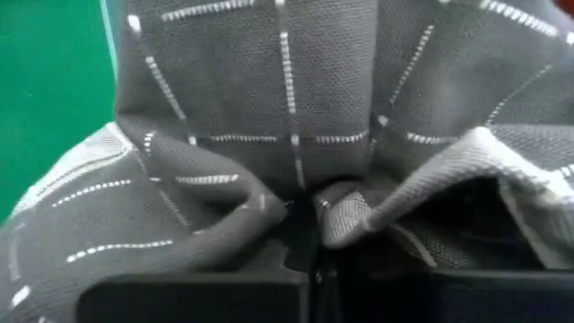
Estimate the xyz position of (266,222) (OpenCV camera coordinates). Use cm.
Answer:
(-0.6, 1.6, 7.8)

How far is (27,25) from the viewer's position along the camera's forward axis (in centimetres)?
32.5

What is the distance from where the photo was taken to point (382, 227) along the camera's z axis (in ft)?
0.233

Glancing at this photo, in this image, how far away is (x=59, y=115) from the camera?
0.938 feet

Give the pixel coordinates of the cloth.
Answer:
(287,135)

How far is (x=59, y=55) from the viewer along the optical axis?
305 mm

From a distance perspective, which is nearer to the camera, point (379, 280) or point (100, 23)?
point (379, 280)

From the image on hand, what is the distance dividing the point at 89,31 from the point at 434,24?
34.9 centimetres

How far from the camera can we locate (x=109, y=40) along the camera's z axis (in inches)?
11.61

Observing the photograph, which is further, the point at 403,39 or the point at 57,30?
the point at 57,30

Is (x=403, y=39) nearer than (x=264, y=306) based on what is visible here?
No

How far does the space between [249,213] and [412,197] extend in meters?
0.040

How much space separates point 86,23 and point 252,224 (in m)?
0.352

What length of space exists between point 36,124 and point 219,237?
0.327 metres

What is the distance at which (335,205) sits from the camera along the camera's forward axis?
9.6cm

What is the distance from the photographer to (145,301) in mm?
36

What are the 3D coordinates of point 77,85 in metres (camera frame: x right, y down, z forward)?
(-0.215, -0.077, 0.290)

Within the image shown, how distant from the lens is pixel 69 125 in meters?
0.280
